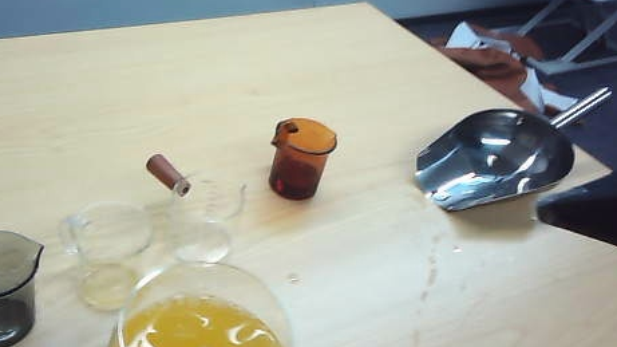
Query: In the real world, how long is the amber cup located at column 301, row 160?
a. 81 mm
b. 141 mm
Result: a. 81 mm
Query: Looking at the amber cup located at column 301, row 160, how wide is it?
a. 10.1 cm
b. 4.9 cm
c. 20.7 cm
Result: b. 4.9 cm
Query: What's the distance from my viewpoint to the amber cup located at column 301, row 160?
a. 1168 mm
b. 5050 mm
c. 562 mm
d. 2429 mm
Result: c. 562 mm
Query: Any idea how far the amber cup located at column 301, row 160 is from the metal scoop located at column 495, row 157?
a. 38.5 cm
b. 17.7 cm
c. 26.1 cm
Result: c. 26.1 cm
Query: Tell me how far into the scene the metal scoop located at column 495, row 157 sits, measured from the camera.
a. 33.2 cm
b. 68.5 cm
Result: b. 68.5 cm
